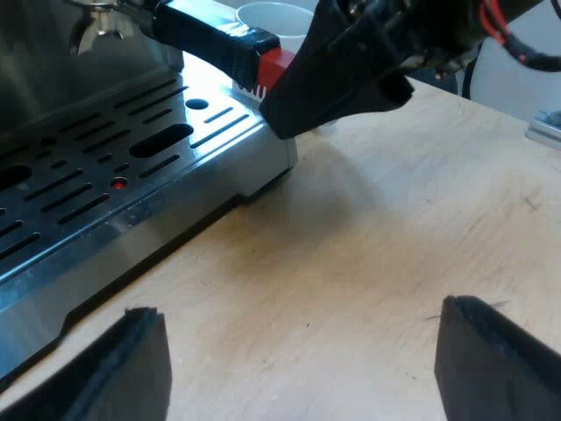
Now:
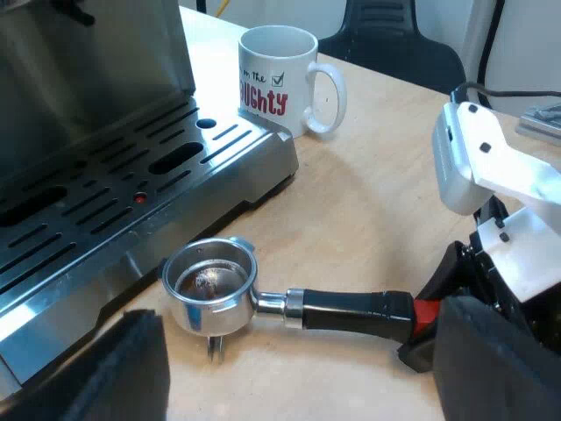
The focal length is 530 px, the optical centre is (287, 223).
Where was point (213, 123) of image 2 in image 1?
[205, 104]
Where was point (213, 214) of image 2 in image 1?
[203, 207]
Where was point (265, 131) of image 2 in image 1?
[263, 116]
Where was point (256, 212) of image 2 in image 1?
[250, 208]
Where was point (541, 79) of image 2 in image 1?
[527, 88]
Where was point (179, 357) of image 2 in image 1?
hidden
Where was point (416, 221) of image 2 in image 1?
[426, 226]
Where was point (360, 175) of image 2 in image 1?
[363, 173]
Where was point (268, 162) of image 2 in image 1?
[266, 152]
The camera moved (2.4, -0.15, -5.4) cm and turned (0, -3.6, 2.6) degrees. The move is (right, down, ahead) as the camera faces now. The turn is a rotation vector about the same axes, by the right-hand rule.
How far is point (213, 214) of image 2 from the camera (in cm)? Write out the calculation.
In image 1: (203, 207)
Lens distortion: small
Corrected for the turn = (203, 207) rotated by (0, 3.6, -2.6) degrees = (236, 210)
Shift in x = 236 - 213 = 23 px
Pixels from centre = 236 - 287 = -51 px
Depth = (focal length * move right - pixels from centre * move ahead) / shift = (530 * 2.4 - (-51) * (-5.4)) / 23 = (1272 - 275.4) / 23 = 996.6 / 23 = 43.3 cm
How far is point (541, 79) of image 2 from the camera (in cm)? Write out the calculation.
In image 1: (527, 88)
Lens distortion: small
Corrected for the turn = (527, 88) rotated by (0, 3.6, -2.6) degrees = (562, 72)
Shift in x = 562 - 541 = 21 px
Pixels from centre = 562 - 287 = 275 px
Depth = (focal length * move right - pixels from centre * move ahead) / shift = (530 * 2.4 - 275 * (-5.4)) / 21 = (1272 - (-1485)) / 21 = 2757 / 21 = 131.3 cm
